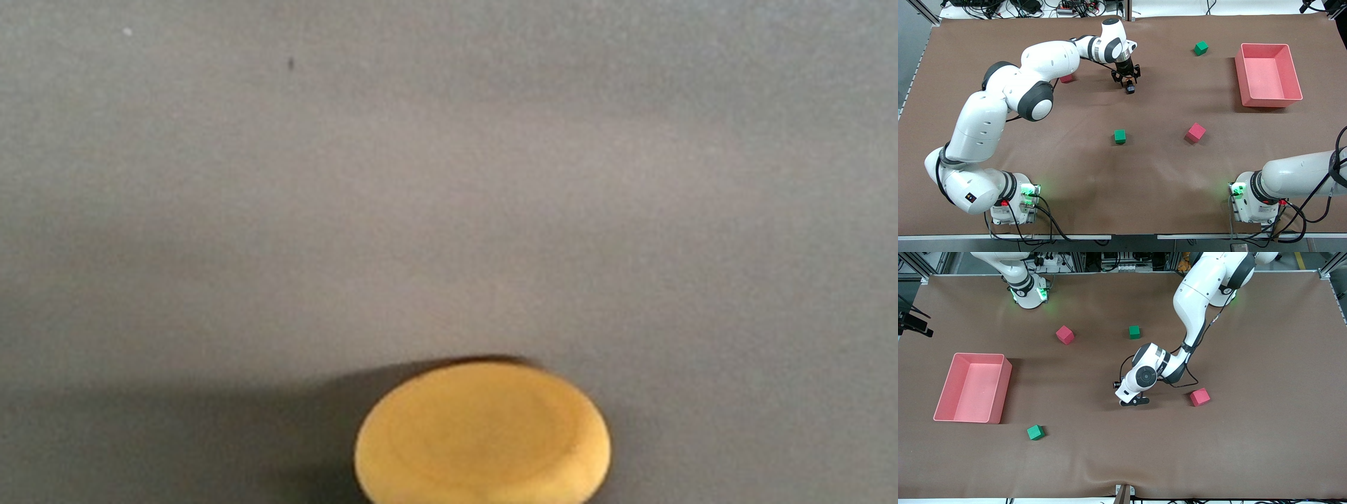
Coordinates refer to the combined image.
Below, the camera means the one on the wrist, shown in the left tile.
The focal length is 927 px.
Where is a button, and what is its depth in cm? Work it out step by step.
Pixel: (480, 460)
Opposite edges: (355, 449), (610, 449)
Size in the image = 610 - 355 = 255 px
True size ≈ 3.8 cm
Depth = focal length · true size / size in the image = 927 · 3.8 / 255 = 13.8 cm
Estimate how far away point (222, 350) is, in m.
0.148
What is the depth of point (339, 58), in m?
0.134
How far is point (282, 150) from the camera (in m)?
0.137
